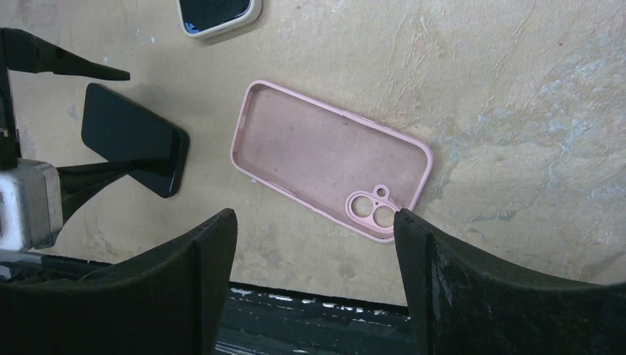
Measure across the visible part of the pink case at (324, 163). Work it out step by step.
Actual size ~ 7.8 cm
Opposite edges: (308, 206), (346, 111)
Size in the image = sqrt((346 - 308)**2 + (206 - 111)**2) = 102 px
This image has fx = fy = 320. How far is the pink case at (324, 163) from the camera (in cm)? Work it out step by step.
Depth = focal length * actual size / size in the image = 320 * 7.8 / 102 = 24.5 cm
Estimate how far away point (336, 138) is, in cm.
23.7
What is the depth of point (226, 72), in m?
0.268
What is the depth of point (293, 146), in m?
0.252
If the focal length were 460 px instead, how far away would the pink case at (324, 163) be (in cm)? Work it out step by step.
Depth = focal length * actual size / size in the image = 460 * 7.8 / 102 = 35.2 cm
